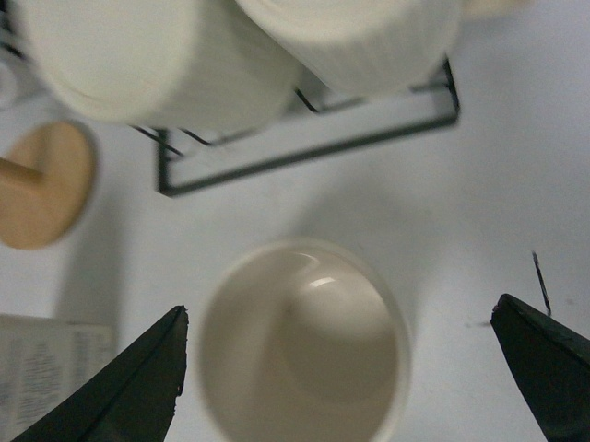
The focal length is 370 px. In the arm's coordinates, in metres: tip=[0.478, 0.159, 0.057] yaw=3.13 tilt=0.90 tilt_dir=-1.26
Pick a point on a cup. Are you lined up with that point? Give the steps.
Cup: at (305, 345)
Spot straight below the gripper: (387, 327)
Error right in the picture ≈ -0.051 m
Error up in the picture ≈ -0.011 m
Picture right, in the arm's axes = (cos(yaw), sin(yaw)) = (cos(3.13), sin(3.13)) = (-1.000, 0.012)
Picture up, in the arm's axes = (-sin(yaw), cos(yaw)) = (-0.012, -1.000)
Move = error right · picture right + error up · picture up = -0.051 · (-1.000, 0.012) + (-0.011) · (-0.012, -1.000) = (0.051, 0.010) m
Goal = tip + move = (0.478, 0.159) + (0.051, 0.010) = (0.529, 0.169) m
Length of the move = √(0.051² + 0.010²) = 0.052 m
Lined up (within 0.02 m)? 0.052 ≥ 0.02, so no
